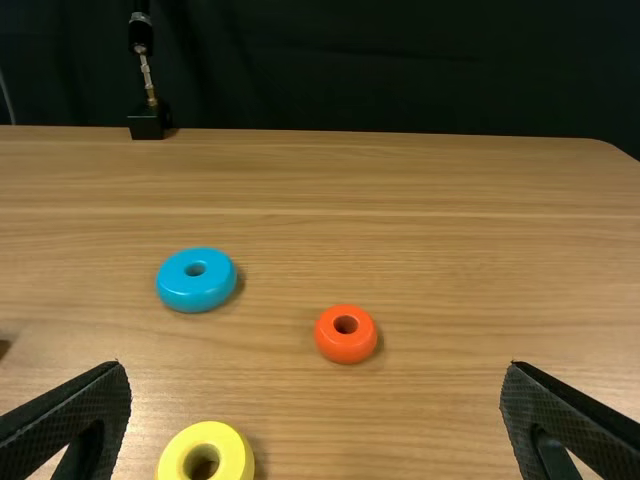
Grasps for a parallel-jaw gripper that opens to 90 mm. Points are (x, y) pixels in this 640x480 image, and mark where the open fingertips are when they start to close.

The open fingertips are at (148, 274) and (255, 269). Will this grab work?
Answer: Yes

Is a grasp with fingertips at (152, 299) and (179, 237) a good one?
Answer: No

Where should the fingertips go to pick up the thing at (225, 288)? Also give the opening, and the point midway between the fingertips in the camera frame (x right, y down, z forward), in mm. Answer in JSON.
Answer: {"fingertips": [[144, 297], [248, 274]], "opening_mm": 84, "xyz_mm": [-94, 36, 316]}

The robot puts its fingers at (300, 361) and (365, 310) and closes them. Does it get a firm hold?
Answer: Yes

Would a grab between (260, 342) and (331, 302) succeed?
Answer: No

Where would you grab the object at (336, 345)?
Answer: [[299, 335], [389, 347]]

